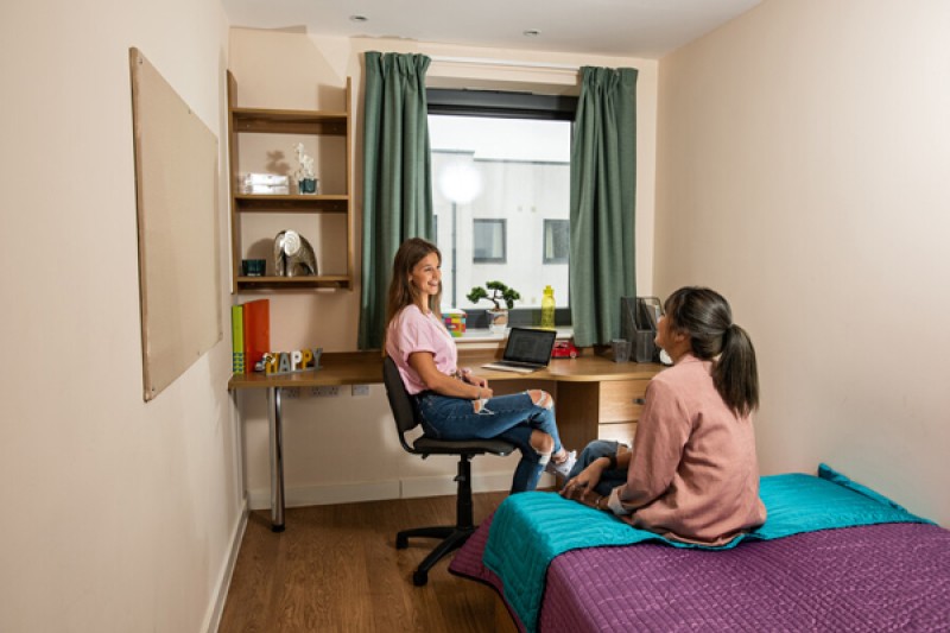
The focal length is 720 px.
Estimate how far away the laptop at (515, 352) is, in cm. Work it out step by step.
Endpoints: (482, 367), (556, 332)
True size ≈ 42.3 cm
Size in pixels = √((556 - 482)² + (367 - 332)²) = 82 px
Distance = focal length · true size / size in pixels = 720 · 42.3 / 82 = 371.4 cm
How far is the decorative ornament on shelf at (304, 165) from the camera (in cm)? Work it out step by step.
Endpoints: (302, 143), (305, 194)
True size ≈ 25.4 cm
Size in pixels = √((305 - 302)² + (194 - 143)²) = 51 px
Distance = focal length · true size / size in pixels = 720 · 25.4 / 51 = 358.6 cm
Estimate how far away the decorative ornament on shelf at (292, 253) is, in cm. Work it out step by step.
Endpoints: (291, 230), (291, 277)
True size ≈ 22.9 cm
Size in pixels = 277 - 230 = 47 px
Distance = focal length · true size / size in pixels = 720 · 22.9 / 47 = 350.8 cm
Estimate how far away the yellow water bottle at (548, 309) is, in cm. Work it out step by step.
Endpoints: (548, 285), (547, 328)
True size ≈ 24.5 cm
Size in pixels = √((548 - 547)² + (328 - 285)²) = 43 px
Distance = focal length · true size / size in pixels = 720 · 24.5 / 43 = 410.2 cm
